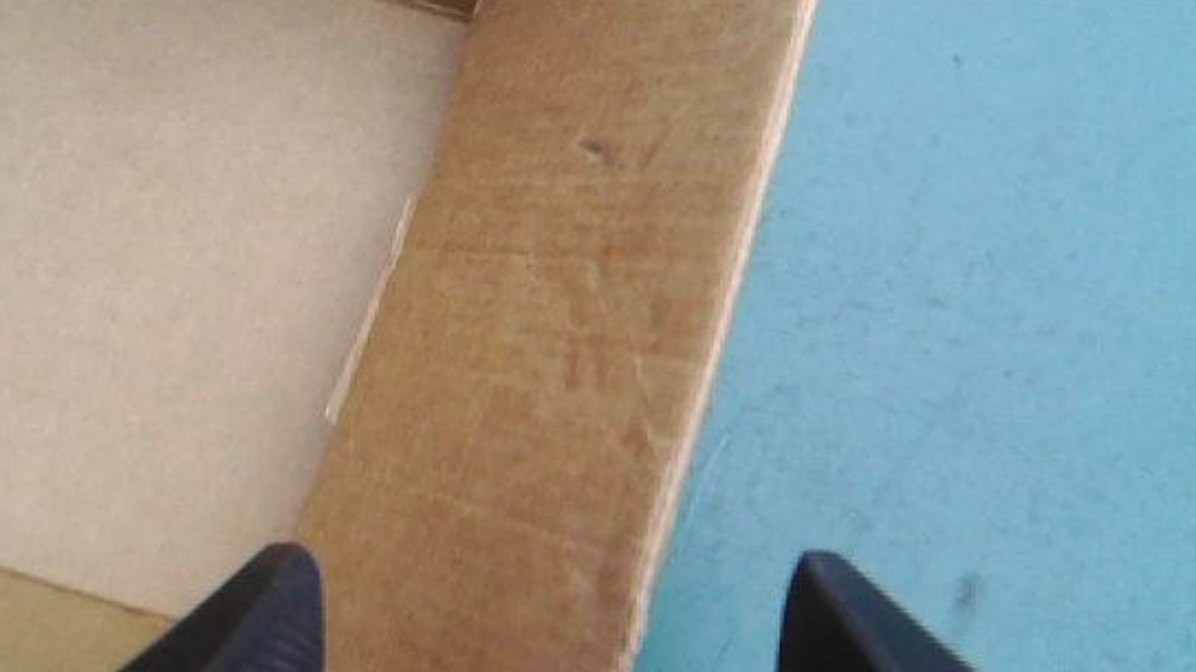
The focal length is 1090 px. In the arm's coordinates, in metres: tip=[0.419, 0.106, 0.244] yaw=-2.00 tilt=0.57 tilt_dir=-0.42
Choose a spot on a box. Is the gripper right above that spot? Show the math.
Box: pixel (241, 247)
Going straight down, the gripper lands at: (547, 609)
Offset right in the image ≈ -0.082 m
Offset up in the image ≈ 0.087 m
Image right, in the arm's axes = (cos(yaw), sin(yaw)) = (cos(-2.00), sin(-2.00)) = (-0.416, -0.909)
Image up, in the arm's axes = (-sin(yaw), cos(yaw)) = (0.909, -0.416)
Move = offset right · image right + offset up · image up = -0.082 · (-0.416, -0.909) + 0.087 · (0.909, -0.416) = (0.113, 0.038) m
Target = tip + move = (0.419, 0.106) + (0.113, 0.038) = (0.532, 0.144) m
Distance to move = √(0.113² + 0.038²) = 0.119 m
Lined up (within 0.02 m)? 0.119 ≥ 0.02, so no
